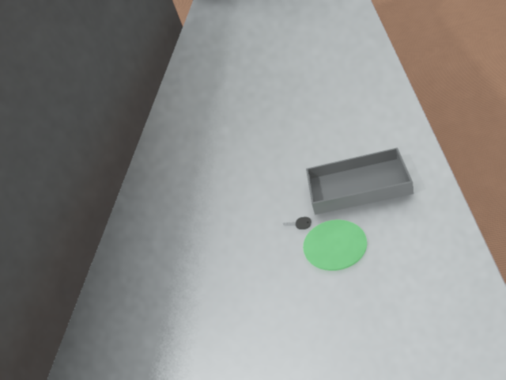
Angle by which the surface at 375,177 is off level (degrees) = 0
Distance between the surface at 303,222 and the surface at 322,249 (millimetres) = 75
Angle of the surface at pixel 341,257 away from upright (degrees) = 90
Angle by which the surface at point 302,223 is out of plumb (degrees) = 89
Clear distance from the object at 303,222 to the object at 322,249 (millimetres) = 9
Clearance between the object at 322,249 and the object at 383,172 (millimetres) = 25
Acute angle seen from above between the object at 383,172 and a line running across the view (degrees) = 1
